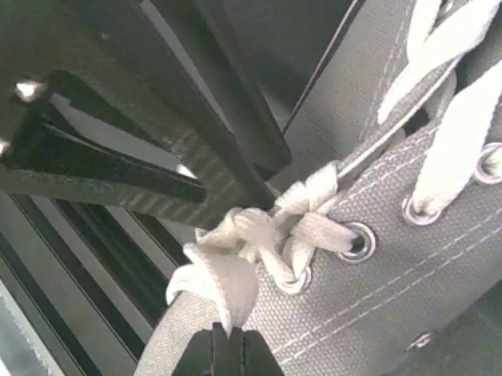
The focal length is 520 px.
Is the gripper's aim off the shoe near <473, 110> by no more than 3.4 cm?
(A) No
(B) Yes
A
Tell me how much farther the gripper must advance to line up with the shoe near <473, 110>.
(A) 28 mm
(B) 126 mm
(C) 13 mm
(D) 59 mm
A
